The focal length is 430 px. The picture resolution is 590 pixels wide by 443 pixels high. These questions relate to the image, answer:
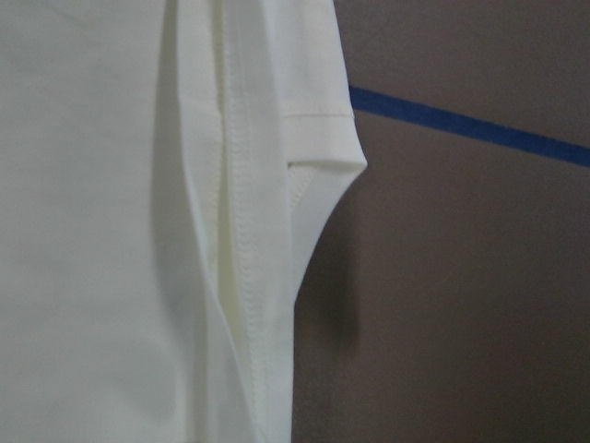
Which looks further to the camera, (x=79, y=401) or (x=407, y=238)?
(x=407, y=238)

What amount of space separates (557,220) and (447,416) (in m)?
0.12

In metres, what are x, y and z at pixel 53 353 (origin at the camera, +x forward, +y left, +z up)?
(0.153, 0.087, -0.048)

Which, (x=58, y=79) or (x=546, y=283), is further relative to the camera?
(x=546, y=283)

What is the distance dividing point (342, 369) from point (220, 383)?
0.181ft

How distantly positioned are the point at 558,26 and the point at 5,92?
0.852 ft

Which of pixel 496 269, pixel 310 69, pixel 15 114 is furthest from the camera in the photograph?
pixel 496 269

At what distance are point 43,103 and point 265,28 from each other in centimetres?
8.7

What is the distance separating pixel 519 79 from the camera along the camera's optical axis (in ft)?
0.71

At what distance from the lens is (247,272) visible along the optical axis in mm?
168

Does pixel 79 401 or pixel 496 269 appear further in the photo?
pixel 496 269

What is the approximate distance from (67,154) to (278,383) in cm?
11.9

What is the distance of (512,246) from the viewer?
215 millimetres

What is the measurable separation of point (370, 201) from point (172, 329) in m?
0.10

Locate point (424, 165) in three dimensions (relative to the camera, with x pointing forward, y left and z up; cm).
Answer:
(20.2, -6.1, 2.6)

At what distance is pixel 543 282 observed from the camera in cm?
22.1

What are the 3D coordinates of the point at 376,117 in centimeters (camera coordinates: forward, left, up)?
(19.5, -3.7, 4.7)

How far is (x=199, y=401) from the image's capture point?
0.17 metres

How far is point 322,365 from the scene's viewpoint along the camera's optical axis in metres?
0.19

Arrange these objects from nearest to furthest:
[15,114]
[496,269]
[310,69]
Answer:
[15,114]
[310,69]
[496,269]

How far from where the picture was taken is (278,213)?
0.563ft

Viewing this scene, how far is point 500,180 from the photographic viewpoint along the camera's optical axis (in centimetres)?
21.4

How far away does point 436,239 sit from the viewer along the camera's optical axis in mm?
203
